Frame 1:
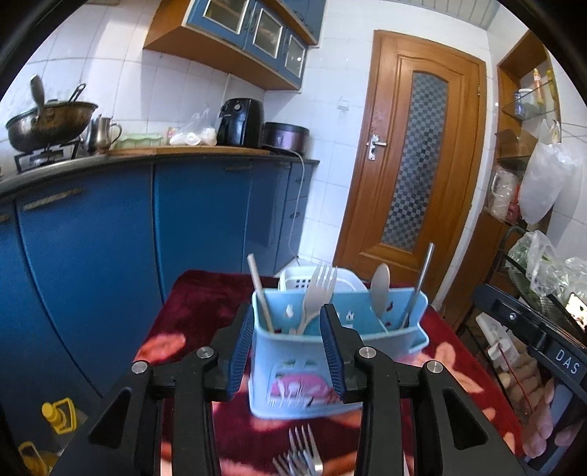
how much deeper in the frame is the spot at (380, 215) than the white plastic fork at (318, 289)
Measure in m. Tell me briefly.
1.234 meters.

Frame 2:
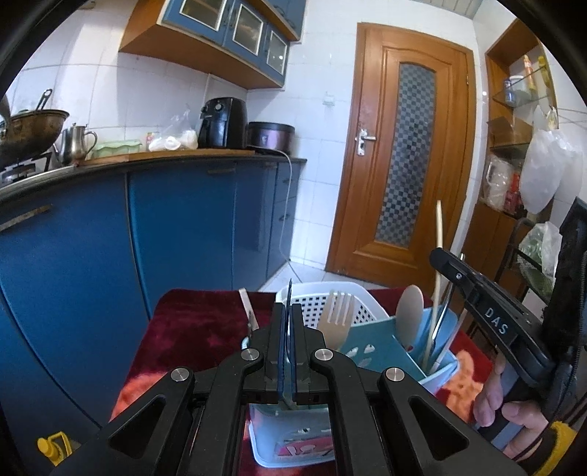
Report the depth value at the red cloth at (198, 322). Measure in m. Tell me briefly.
0.321 meters, roughly.

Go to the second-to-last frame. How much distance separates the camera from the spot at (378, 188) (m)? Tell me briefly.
Approximately 1.387 meters.

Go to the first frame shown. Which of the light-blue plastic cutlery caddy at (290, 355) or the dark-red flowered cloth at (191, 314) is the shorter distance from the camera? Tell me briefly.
It looks like the light-blue plastic cutlery caddy is nearer.

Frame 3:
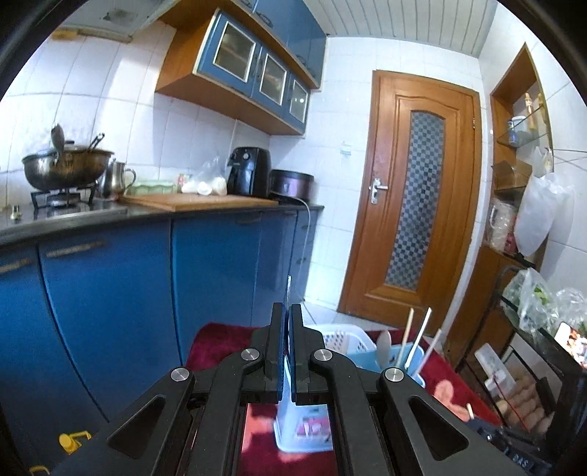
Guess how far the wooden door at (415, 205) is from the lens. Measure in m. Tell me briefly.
I'd estimate 1.354 meters.

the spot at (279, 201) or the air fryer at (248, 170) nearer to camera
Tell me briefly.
Looks like the air fryer at (248, 170).

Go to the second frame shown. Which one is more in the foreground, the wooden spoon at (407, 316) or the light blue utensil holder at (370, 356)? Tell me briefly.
Going with the wooden spoon.

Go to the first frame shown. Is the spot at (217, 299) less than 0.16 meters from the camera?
No.

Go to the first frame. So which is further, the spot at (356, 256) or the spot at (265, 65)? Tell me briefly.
the spot at (356, 256)

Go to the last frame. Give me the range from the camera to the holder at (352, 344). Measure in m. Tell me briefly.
0.393 meters or so.

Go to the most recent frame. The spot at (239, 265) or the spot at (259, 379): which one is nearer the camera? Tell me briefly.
Closer: the spot at (259, 379)

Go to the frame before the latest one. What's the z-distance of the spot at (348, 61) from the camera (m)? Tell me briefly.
About 1.095 meters.

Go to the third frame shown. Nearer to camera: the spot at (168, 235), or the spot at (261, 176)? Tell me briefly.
The spot at (168, 235).

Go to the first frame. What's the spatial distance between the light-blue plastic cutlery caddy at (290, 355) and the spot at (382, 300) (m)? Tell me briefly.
It comes to 0.107 meters.

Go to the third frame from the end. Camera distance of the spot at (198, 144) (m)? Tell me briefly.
Looks like 0.859 meters.

